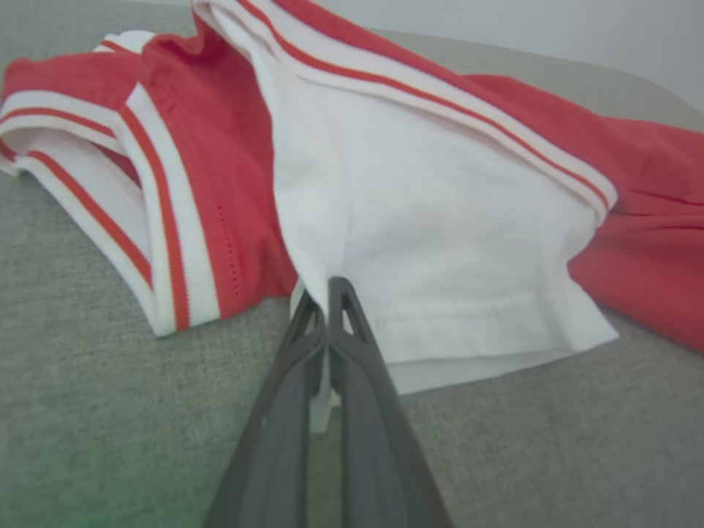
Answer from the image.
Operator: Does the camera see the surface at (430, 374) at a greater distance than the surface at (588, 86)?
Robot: no
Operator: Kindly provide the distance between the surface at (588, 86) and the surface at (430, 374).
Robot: 38.6 centimetres
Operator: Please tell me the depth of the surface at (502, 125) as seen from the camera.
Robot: 13.2 centimetres
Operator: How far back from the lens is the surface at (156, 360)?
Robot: 8.9 centimetres
